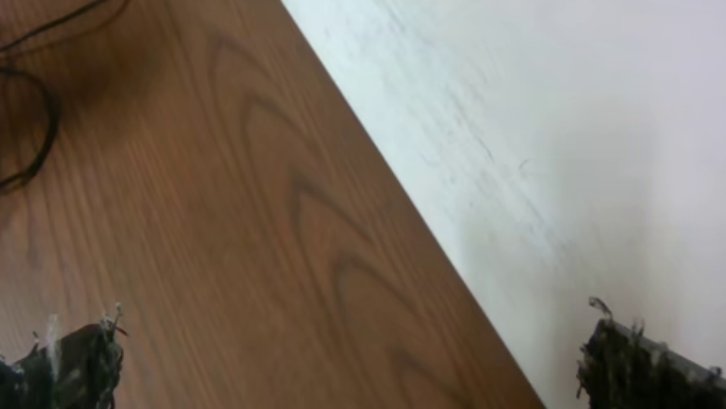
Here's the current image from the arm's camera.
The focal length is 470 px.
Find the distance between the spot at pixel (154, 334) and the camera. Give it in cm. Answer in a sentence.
The spot at pixel (154, 334) has a depth from the camera of 39.3 cm.
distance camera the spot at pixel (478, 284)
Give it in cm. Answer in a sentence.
Relative to the camera, the spot at pixel (478, 284) sits at a depth of 47.8 cm.
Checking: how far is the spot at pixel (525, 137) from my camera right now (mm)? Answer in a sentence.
The z-distance from the camera to the spot at pixel (525, 137) is 355 mm.
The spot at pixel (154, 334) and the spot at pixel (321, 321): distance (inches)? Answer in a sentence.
distance from the spot at pixel (154, 334) to the spot at pixel (321, 321) is roughly 5.8 in
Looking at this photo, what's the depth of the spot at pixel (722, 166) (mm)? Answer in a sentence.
Looking through the camera, the spot at pixel (722, 166) is about 255 mm away.
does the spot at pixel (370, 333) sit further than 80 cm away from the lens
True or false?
False
